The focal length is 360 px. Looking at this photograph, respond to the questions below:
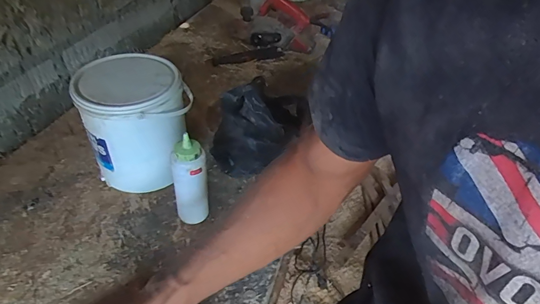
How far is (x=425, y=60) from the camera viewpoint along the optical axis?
0.188 m

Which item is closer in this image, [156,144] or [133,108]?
[133,108]

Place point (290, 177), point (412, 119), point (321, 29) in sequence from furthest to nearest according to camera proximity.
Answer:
point (321, 29), point (290, 177), point (412, 119)

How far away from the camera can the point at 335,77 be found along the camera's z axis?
304 mm

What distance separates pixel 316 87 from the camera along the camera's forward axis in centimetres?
34.1

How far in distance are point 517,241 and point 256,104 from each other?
0.523 m

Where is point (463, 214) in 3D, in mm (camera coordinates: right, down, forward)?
(102, 33, 191)

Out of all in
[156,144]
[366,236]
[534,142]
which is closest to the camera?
[534,142]

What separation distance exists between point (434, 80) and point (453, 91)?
0.48 inches

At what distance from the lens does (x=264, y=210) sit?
1.277ft

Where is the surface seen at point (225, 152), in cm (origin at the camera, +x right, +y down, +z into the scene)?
(-9.1, 0.2, 73.6)

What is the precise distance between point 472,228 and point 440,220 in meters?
0.024

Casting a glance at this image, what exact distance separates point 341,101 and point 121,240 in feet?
1.578

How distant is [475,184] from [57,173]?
0.750m

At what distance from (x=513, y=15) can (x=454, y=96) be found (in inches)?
1.75

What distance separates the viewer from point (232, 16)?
138.6 cm

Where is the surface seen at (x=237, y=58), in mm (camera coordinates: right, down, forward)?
(-98, -282, 1098)

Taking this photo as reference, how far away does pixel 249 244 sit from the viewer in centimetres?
38.9

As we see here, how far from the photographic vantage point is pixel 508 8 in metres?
0.149

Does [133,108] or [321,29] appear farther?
[321,29]

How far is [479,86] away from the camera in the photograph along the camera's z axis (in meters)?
0.169

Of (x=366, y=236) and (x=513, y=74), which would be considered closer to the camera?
(x=513, y=74)

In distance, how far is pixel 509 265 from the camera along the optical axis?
173mm
